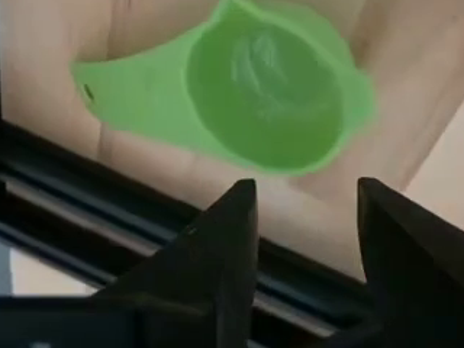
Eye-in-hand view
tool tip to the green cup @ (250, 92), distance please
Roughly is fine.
About 6 centimeters.
